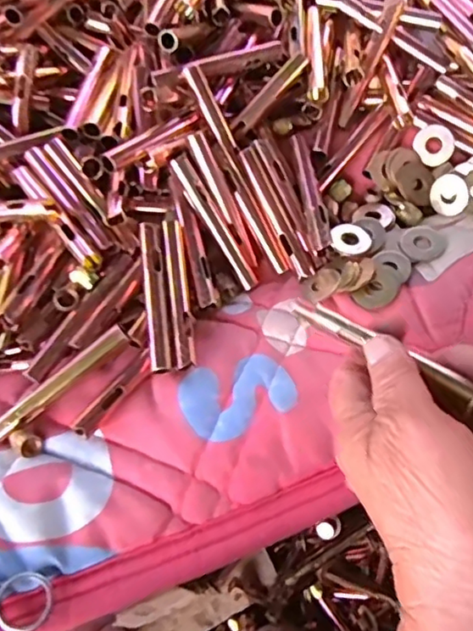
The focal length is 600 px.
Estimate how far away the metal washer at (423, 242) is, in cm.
34.4
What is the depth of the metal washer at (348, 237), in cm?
34.5
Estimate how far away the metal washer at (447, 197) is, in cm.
36.3
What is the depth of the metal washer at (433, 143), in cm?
37.5
